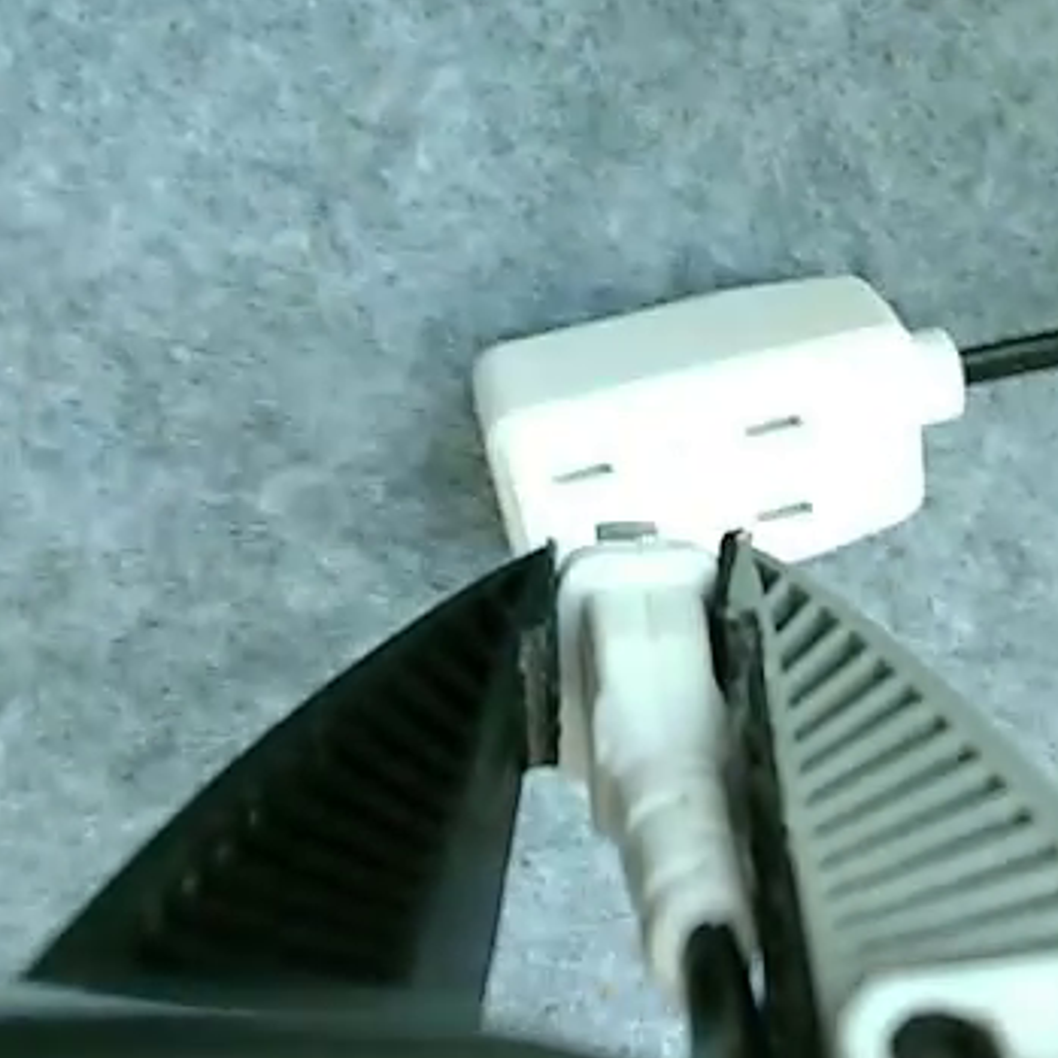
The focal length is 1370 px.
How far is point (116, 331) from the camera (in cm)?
15.4
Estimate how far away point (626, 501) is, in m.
0.151
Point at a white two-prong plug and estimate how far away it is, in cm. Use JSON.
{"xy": [650, 716], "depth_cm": 11.3}
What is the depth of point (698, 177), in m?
0.163
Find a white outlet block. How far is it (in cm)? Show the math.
Position in the image: (713, 410)
Edge pixels: (496, 479), (962, 385)
Span in pixels = sqrt((962 - 496)^2 + (479 - 385)^2) = 475 px
Actual span ≈ 5.6 cm
Distance from the camera = focal length * actual span / span in pixels = 1370 * 5.6 / 475 = 16.2 cm
